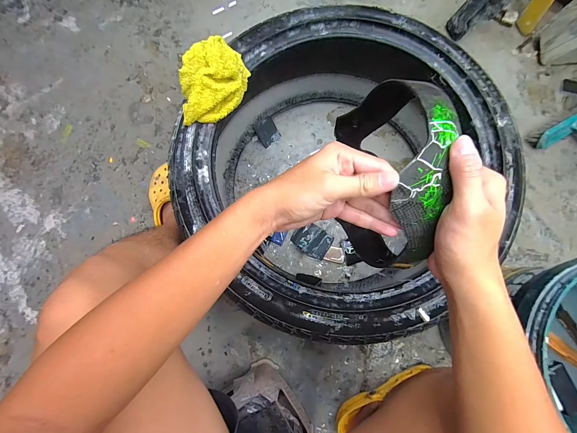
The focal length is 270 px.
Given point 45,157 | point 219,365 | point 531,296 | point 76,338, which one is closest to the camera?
point 76,338

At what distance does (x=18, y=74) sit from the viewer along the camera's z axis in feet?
2.712

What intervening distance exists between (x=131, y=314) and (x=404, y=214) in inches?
8.97

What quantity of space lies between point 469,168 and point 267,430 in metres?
0.487

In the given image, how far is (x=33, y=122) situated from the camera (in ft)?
2.592

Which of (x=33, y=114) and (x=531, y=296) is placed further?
(x=33, y=114)

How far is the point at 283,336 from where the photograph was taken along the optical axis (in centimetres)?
66.7

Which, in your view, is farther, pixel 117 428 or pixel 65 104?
pixel 65 104

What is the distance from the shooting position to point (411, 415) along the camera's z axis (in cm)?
30.1

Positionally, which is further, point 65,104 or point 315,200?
point 65,104

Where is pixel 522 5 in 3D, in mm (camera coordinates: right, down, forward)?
(736, -663, 832)

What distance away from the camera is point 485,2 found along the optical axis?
2.373 feet

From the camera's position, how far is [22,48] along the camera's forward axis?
2.730ft

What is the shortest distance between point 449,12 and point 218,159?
852 mm

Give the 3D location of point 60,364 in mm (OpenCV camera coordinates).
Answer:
(-155, 101, 181)

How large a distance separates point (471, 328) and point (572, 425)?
0.514m

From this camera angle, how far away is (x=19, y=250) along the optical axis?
71.4 cm

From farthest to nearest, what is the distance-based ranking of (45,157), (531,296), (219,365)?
(45,157) > (219,365) > (531,296)

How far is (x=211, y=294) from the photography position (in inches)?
8.81

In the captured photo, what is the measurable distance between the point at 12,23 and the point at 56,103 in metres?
0.347

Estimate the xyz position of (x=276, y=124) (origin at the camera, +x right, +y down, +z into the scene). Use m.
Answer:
(-0.034, -0.268, 0.773)

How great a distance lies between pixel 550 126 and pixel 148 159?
3.635 ft

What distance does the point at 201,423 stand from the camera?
0.315 m
